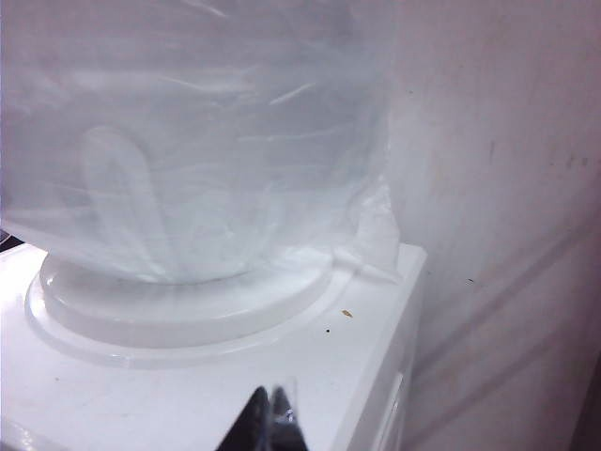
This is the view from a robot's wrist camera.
Estimate, in the real 3D scene, the distance from the big bottle at 189,132 to the spot at 192,24. -> 0.037 m.
Need to know if the spot at 297,180 is further from the camera than the big bottle at 189,132. Answer yes or no. -> Yes.
For this image, determine the depth of the spot at 285,17. -> 0.159 m.
Estimate how far from the lens the spot at 558,266 is. -> 0.351 m.
Depth to the spot at 192,24, please. -> 0.147 m.
